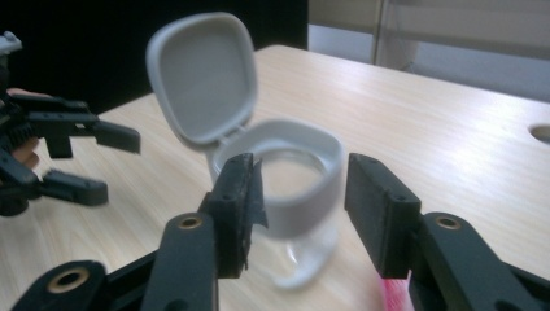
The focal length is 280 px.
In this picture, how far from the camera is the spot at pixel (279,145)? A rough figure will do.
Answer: I'd estimate 8in.
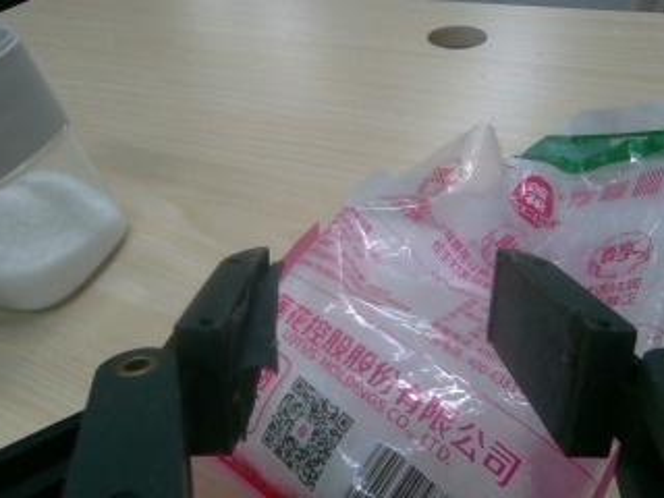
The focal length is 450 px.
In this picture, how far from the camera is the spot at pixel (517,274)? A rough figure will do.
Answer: I'd estimate 3in.
